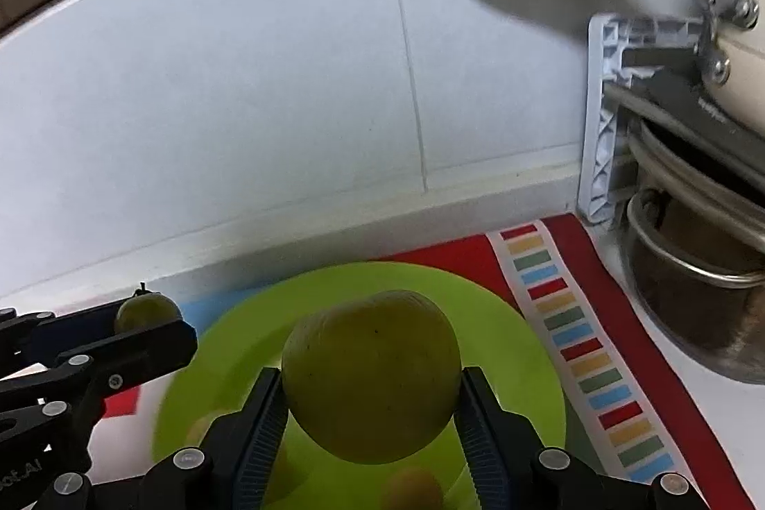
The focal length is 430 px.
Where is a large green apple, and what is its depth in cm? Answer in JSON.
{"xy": [372, 381], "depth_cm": 9.5}
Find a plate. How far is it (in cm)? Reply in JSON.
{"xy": [517, 361], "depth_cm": 21.4}
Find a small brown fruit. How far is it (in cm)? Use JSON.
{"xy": [411, 499], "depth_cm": 15.7}
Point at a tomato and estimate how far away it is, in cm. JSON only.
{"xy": [143, 310], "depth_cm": 14.8}
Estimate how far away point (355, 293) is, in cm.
27.7
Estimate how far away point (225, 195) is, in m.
0.276
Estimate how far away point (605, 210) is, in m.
0.289
